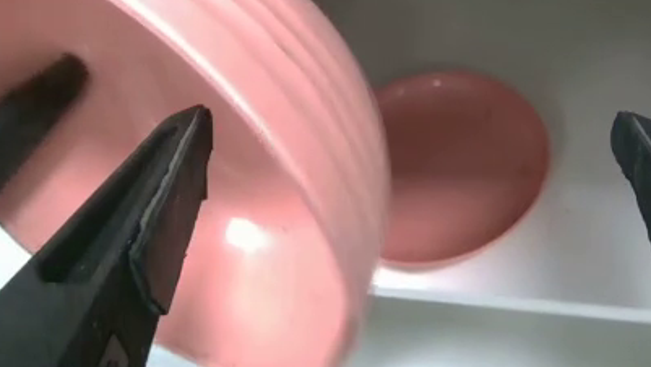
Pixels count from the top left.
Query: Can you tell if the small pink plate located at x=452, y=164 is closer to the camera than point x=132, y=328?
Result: No.
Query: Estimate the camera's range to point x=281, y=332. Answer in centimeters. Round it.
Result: 18 cm.
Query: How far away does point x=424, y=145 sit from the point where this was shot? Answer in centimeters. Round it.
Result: 40 cm.
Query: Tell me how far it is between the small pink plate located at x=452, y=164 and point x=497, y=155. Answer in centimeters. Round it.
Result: 3 cm.
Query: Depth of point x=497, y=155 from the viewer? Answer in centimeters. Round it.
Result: 37 cm.
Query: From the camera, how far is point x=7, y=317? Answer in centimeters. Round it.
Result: 7 cm.
